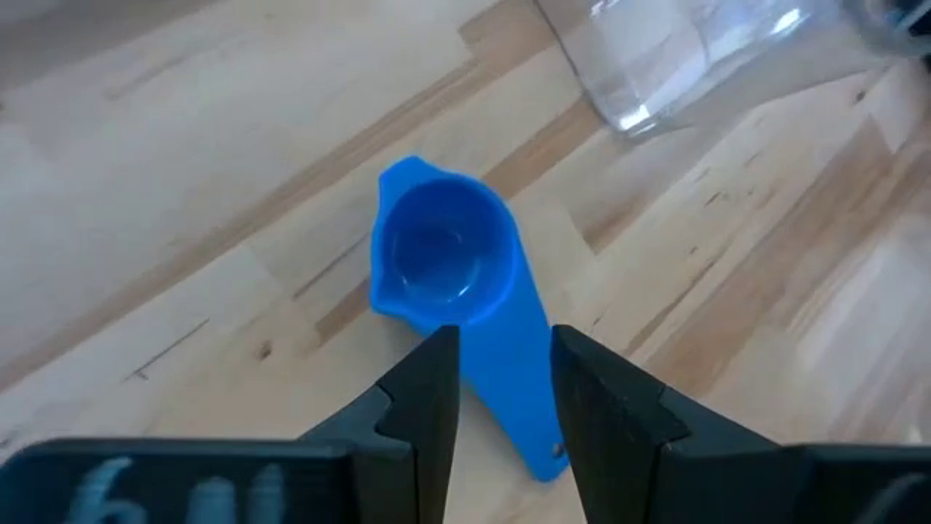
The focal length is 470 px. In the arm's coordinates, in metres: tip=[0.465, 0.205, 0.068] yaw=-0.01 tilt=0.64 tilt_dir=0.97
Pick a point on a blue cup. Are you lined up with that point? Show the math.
Blue cup: at (451, 268)
Spot straight below the gripper: (423, 347)
Error right in the picture ≈ 0.005 m
Error up in the picture ≈ 0.027 m
Picture right, in the arm's axes = (cos(yaw), sin(yaw)) = (cos(-0.01), sin(-0.01)) = (1.000, -0.010)
Picture up, in the arm's axes = (-sin(yaw), cos(yaw)) = (0.010, 1.000)
Move = error right * picture right + error up * picture up = 0.005 * (1.000, -0.010) + 0.027 * (0.010, 1.000) = (0.005, 0.027) m
New position = tip + move = (0.465, 0.205) + (0.005, 0.027) = (0.470, 0.232) m
Length of the move = sqrt(0.005^2 + 0.027^2) = 0.027 m
Lined up (within 0.02 m)? 0.027 >= 0.02, so no
